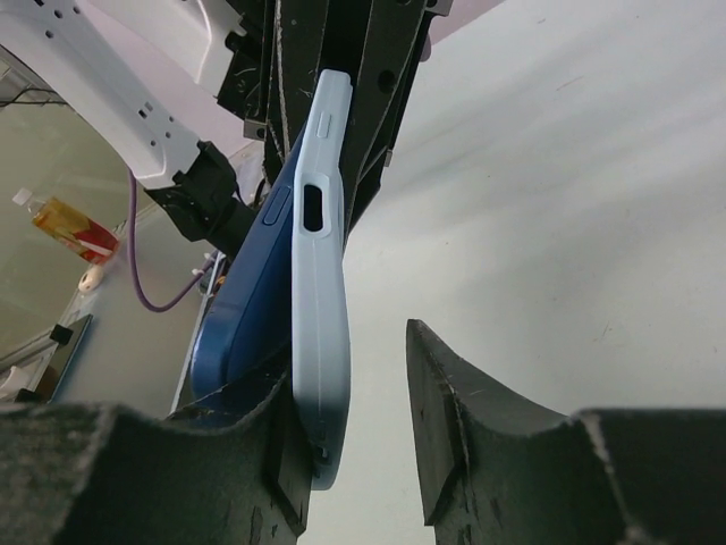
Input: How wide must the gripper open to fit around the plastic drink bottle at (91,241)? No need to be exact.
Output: 6 cm
